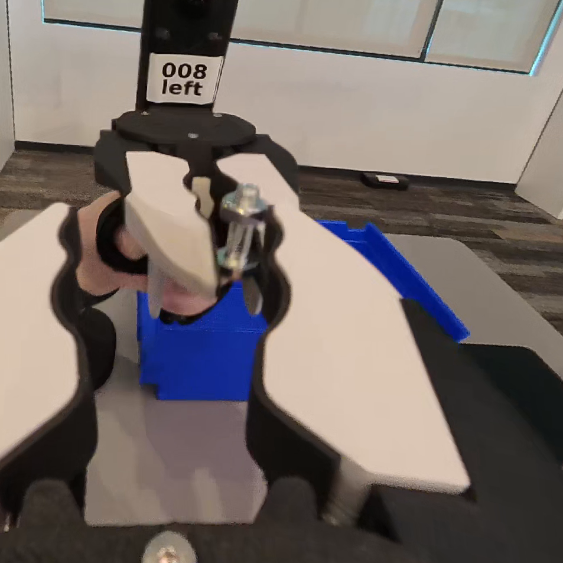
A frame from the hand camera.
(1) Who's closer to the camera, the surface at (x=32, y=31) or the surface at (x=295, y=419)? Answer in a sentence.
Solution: The surface at (x=295, y=419) is the nearer one.
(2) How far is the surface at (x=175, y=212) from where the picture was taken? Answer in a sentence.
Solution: It's about 162 millimeters away.
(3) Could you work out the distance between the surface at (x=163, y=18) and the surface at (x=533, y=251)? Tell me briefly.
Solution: ~2921 millimeters
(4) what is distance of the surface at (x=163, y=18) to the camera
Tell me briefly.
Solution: Somewhere near 212 millimeters.
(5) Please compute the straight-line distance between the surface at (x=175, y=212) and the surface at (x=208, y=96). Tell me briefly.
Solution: roughly 123 millimeters
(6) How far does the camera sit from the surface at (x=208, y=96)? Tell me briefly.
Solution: About 256 millimeters from the camera.
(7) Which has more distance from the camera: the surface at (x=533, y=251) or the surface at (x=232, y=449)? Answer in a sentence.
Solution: I think the surface at (x=533, y=251).
